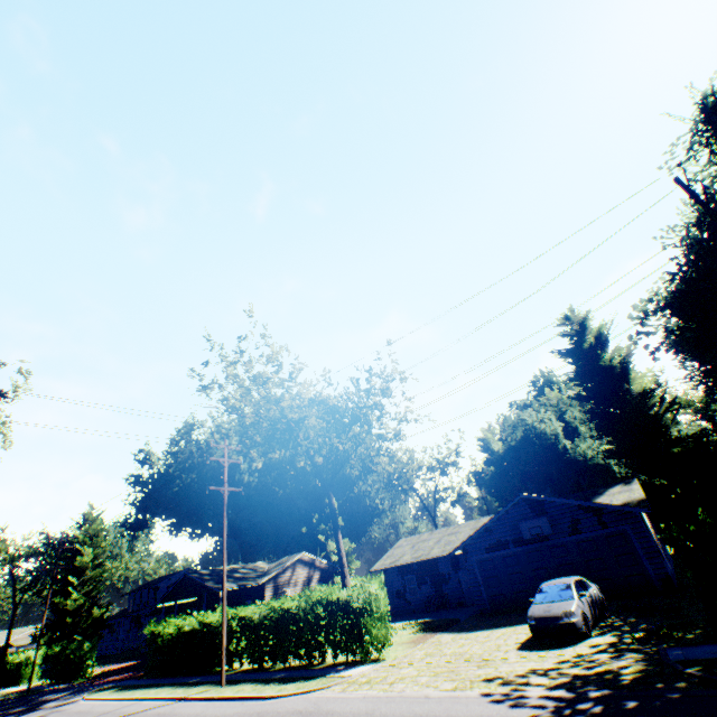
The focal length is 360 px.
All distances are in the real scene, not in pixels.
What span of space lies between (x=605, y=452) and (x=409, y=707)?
34517mm

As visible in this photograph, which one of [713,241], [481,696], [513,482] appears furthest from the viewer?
[513,482]

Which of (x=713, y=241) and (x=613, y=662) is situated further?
(x=713, y=241)

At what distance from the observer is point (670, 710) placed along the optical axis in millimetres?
6852

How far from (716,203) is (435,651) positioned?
3669 centimetres

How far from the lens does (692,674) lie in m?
7.97

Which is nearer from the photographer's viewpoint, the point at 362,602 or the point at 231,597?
the point at 362,602

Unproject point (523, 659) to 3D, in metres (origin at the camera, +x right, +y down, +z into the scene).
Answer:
(5.38, 9.79, 11.67)

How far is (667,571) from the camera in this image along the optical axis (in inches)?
686

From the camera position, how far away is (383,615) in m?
16.2

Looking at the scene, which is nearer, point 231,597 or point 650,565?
point 650,565

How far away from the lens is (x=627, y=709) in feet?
23.7

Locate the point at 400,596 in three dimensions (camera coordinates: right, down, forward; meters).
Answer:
(3.52, 19.93, 30.02)

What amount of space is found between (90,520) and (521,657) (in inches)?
2324

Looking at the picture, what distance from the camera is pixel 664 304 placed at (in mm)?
28625

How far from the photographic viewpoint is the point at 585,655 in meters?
10.8

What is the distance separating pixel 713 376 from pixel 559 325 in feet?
46.2

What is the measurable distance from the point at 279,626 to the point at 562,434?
164 ft

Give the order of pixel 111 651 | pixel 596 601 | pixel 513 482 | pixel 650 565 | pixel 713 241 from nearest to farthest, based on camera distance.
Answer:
pixel 596 601 → pixel 650 565 → pixel 713 241 → pixel 513 482 → pixel 111 651

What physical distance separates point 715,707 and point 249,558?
241 ft

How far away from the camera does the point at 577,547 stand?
19.9 meters

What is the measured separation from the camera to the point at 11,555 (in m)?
55.6

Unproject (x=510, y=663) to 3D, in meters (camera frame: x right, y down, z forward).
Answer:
(4.84, 9.73, 11.43)
